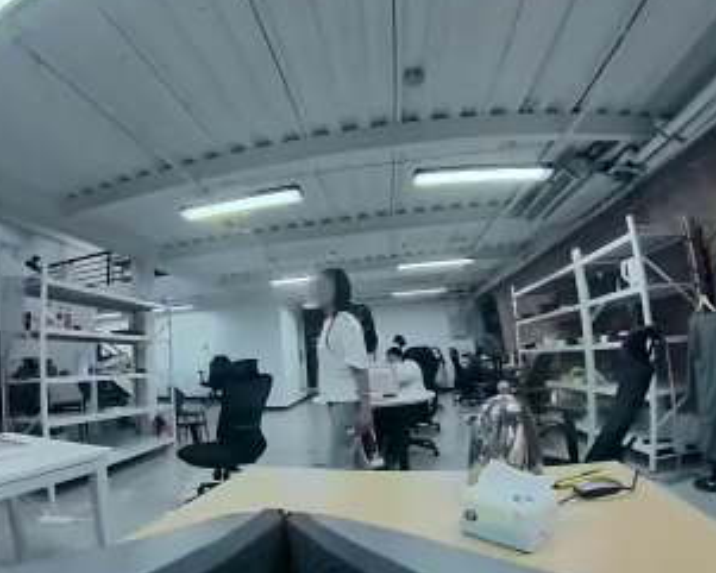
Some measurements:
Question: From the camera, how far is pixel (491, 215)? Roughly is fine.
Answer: Approx. 180 inches.

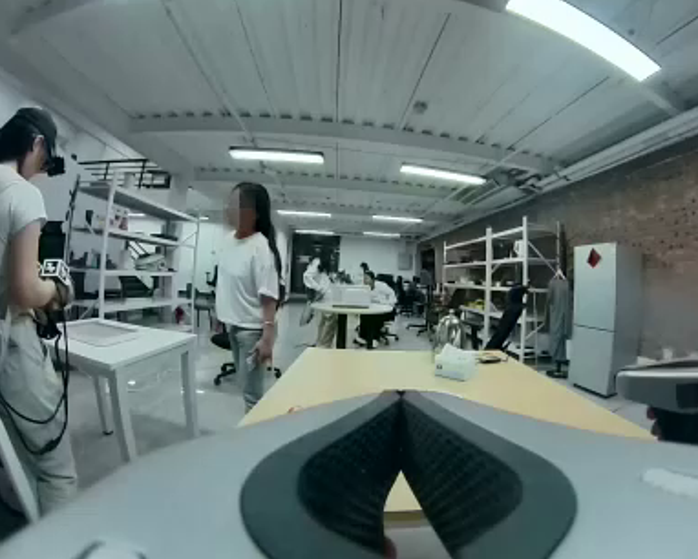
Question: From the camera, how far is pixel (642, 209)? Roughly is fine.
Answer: Approx. 73 inches.

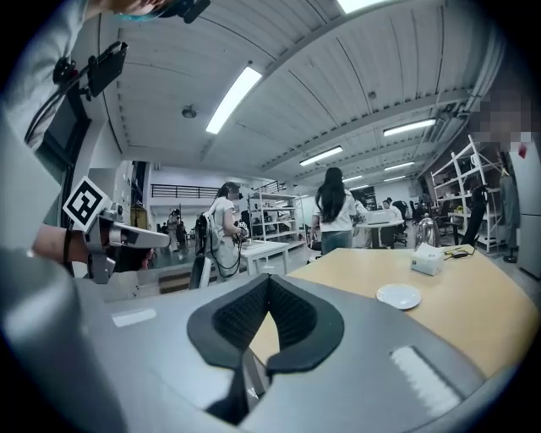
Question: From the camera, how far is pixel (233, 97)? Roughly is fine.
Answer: Approx. 45 inches.

